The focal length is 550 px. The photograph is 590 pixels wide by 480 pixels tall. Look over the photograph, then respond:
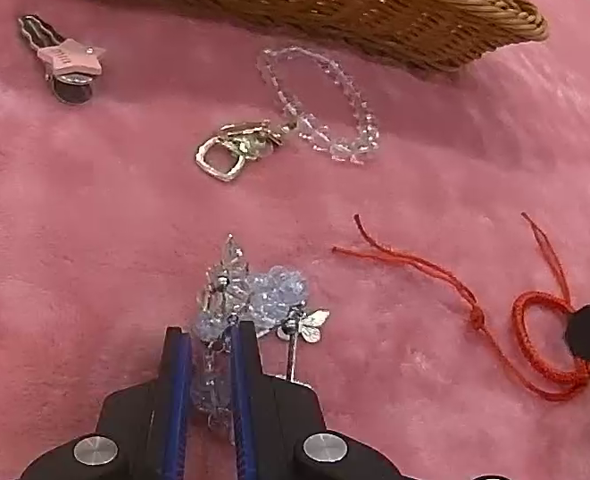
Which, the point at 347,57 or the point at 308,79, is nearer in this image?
the point at 308,79

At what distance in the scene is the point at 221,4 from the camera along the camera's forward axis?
0.23 m

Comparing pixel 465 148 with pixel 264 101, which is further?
pixel 465 148

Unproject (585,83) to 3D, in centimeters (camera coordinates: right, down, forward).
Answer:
(29.4, -14.8, 47.8)

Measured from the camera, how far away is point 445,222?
0.21m

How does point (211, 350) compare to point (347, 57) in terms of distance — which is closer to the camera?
point (211, 350)

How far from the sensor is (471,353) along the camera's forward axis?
173mm

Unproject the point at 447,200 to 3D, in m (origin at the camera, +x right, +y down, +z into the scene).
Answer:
(0.063, -0.015, 0.220)

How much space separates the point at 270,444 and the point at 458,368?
0.329 feet

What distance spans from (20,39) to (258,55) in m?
0.10

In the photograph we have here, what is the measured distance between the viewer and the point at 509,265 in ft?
0.70

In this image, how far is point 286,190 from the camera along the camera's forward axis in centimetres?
17.9

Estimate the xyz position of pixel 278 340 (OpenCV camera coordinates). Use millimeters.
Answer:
(-4, 25, 138)

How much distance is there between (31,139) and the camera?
143mm

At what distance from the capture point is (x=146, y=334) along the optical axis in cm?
12.5

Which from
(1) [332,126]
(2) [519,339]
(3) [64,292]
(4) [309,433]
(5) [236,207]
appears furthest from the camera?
(1) [332,126]

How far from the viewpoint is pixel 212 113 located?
18.6 centimetres

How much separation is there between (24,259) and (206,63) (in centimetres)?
11.6

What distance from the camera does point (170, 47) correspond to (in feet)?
0.66

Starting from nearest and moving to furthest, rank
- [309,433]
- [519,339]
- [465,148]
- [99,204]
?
[309,433] < [99,204] < [519,339] < [465,148]

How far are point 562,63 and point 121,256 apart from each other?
1.634 feet

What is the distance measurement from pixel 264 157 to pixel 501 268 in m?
0.10

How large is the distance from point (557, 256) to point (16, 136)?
0.744ft
